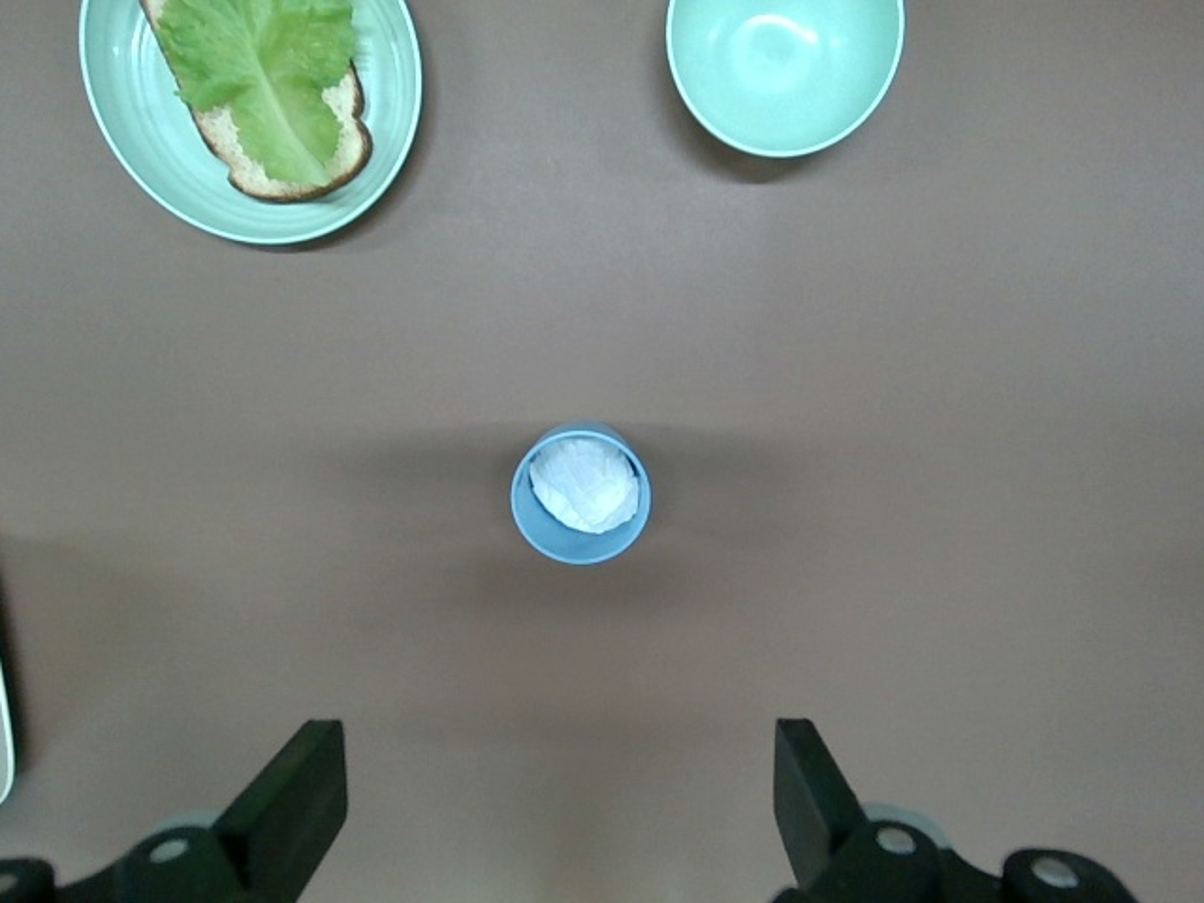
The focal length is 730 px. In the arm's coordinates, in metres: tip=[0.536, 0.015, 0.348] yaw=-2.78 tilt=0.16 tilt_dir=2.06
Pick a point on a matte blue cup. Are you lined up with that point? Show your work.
Matte blue cup: at (574, 546)
Spot straight below the gripper: (581, 444)
Offset right in the image ≈ -0.005 m
Offset up in the image ≈ -0.056 m
Image right, in the arm's axes = (cos(yaw), sin(yaw)) = (cos(-2.78), sin(-2.78)) = (-0.935, -0.354)
Image up, in the arm's axes = (-sin(yaw), cos(yaw)) = (0.354, -0.935)
Move = offset right × image right + offset up × image up = -0.005 × (-0.935, -0.354) + (-0.056) × (0.354, -0.935) = (-0.015, 0.054) m
Goal = tip + move = (0.536, 0.015) + (-0.015, 0.054) = (0.521, 0.069) m
Distance to move = √((-0.015)² + 0.054²) = 0.056 m
Lined up (within 0.02 m)? 0.056 ≥ 0.02, so no
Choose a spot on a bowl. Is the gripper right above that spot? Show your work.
Bowl: at (779, 76)
Spot straight below the gripper: (581, 444)
Offset right in the image ≈ 0.128 m
Offset up in the image ≈ 0.219 m
Image right, in the arm's axes = (cos(yaw), sin(yaw)) = (cos(-2.78), sin(-2.78)) = (-0.935, -0.354)
Image up, in the arm's axes = (-sin(yaw), cos(yaw)) = (0.354, -0.935)
Move = offset right × image right + offset up × image up = 0.128 × (-0.935, -0.354) + 0.219 × (0.354, -0.935) = (-0.042, -0.250) m
Goal = tip + move = (0.536, 0.015) + (-0.042, -0.250) = (0.494, -0.235) m
Distance to move = √((-0.042)² + (-0.250)²) = 0.254 m
Lined up (within 0.02 m)? 0.254 ≥ 0.02, so no
